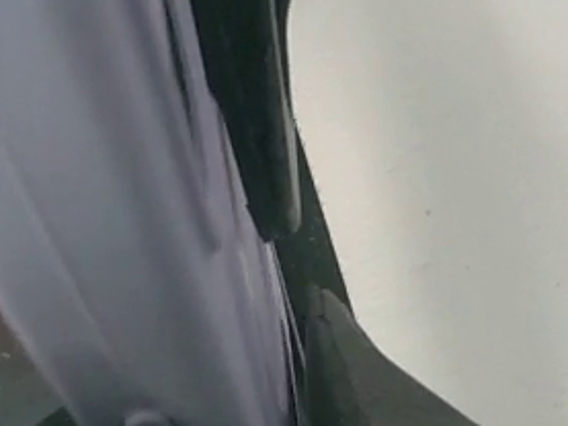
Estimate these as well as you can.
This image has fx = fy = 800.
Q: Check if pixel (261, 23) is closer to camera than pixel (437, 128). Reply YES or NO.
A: YES
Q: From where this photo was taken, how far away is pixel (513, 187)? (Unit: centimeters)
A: 41.1cm
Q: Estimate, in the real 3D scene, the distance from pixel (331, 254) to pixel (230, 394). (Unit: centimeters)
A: 37.0cm
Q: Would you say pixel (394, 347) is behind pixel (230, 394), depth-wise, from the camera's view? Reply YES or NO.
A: YES
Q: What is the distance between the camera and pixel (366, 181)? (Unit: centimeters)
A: 44.3cm
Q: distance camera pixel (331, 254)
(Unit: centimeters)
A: 43.7cm
